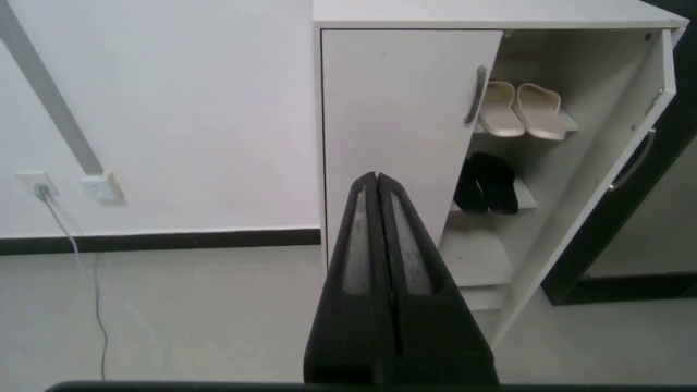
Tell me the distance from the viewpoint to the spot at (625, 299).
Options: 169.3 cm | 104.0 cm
104.0 cm
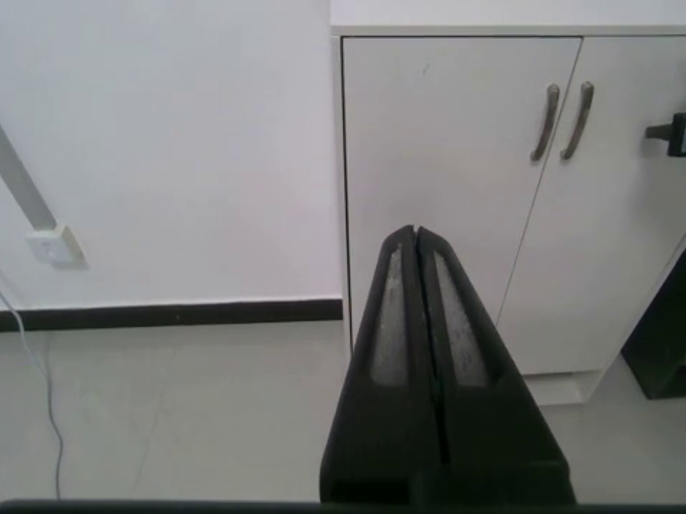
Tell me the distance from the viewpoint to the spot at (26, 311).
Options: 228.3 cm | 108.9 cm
108.9 cm
